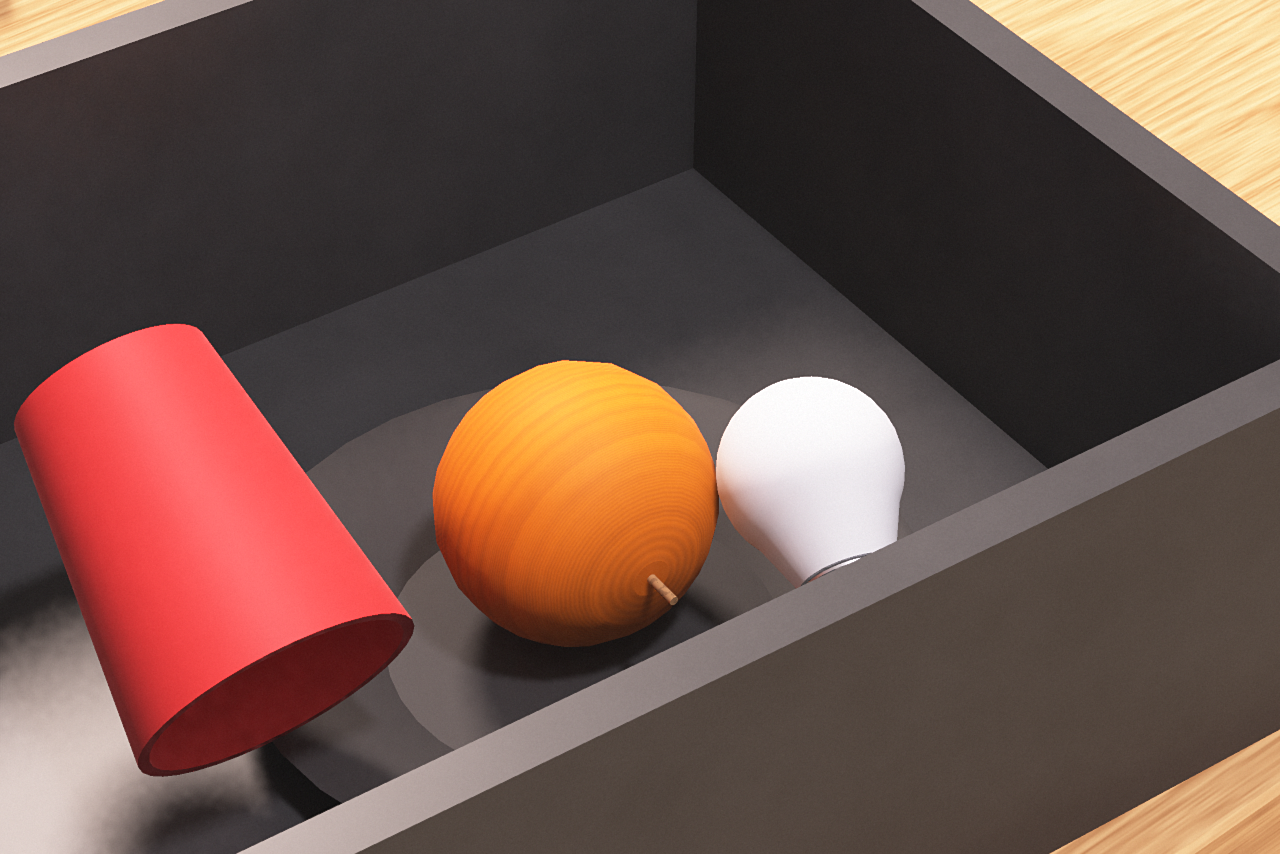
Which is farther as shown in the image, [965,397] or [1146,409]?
[965,397]

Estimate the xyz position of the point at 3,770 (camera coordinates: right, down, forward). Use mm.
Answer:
(-163, 88, 857)

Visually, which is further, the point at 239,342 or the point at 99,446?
the point at 239,342

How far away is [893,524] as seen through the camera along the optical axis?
85.5 cm

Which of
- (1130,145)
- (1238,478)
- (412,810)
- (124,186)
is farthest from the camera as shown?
(124,186)

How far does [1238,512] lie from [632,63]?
0.290m

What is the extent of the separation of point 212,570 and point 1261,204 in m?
0.413

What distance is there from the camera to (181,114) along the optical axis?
0.927 metres

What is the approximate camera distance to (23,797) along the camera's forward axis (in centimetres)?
85.0

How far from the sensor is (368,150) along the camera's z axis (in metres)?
0.975

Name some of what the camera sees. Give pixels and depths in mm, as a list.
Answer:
- bulb (811, 476): 844 mm

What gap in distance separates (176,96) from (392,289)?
11.5cm

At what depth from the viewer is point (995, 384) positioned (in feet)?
3.143

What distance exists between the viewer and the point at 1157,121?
108.8 cm

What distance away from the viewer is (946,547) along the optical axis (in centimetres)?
75.1

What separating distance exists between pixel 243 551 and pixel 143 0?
39.7 centimetres

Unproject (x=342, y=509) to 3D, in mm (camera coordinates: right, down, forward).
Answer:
(-81, 23, 915)

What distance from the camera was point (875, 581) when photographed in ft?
2.436
